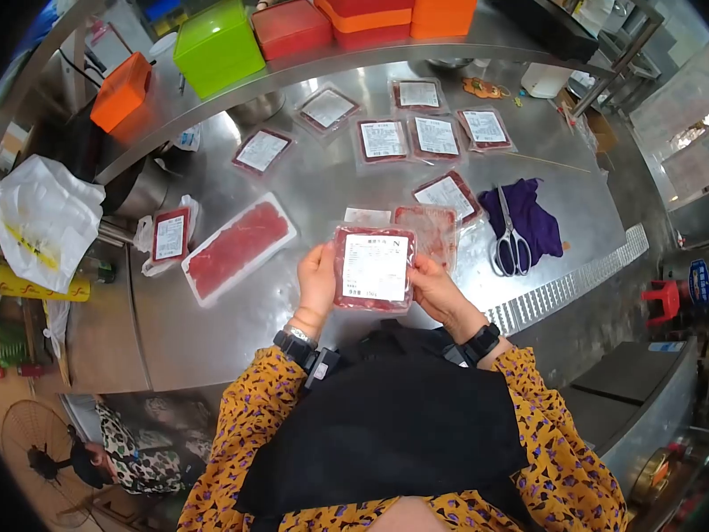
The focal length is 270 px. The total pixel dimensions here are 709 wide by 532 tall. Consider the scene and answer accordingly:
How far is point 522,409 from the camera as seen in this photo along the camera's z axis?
7.21 inches

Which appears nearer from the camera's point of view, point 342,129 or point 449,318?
point 449,318

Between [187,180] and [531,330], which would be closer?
[187,180]

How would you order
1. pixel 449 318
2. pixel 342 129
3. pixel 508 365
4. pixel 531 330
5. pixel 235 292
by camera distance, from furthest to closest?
pixel 531 330, pixel 342 129, pixel 235 292, pixel 449 318, pixel 508 365

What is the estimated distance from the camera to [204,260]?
1.824ft

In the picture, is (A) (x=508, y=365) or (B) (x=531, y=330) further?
(B) (x=531, y=330)

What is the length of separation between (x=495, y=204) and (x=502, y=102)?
38.7 centimetres

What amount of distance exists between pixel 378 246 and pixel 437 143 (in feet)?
1.135

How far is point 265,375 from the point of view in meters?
0.342

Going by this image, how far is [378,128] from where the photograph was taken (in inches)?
23.60

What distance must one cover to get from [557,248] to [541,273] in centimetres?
8.2

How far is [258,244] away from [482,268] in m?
0.489

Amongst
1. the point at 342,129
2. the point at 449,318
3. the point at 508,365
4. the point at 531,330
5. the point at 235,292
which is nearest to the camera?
the point at 508,365

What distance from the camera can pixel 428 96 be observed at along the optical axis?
2.009 ft

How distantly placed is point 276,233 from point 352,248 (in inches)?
8.00

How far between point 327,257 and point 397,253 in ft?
0.361

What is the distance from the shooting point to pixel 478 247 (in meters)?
0.560

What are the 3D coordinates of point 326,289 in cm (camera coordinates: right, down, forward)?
(-4.3, 3.6, 41.2)

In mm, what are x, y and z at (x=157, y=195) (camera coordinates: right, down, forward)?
(-571, -204, 612)

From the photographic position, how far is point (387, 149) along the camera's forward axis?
0.589m

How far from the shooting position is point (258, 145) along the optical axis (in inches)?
24.16

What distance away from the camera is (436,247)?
55.5 cm

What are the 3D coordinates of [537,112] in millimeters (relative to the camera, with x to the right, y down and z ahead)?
(588, -507, 626)
